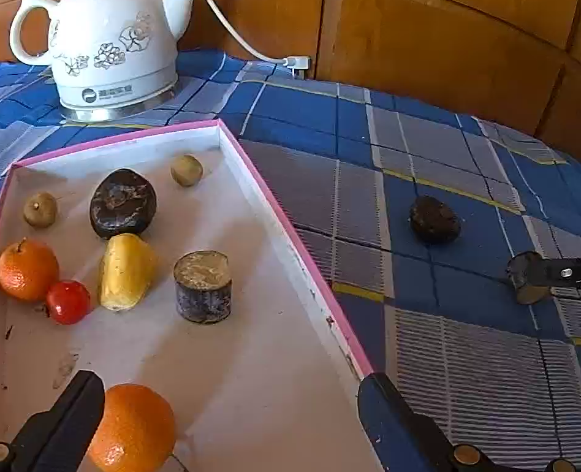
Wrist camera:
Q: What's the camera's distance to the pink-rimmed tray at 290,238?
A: 221 millimetres.
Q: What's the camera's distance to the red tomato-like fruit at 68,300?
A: 174 millimetres.
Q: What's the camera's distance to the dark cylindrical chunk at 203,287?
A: 186 millimetres.
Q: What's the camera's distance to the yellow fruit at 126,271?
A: 187 millimetres.
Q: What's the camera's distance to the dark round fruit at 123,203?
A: 226 millimetres.
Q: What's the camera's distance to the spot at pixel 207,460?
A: 147 millimetres.
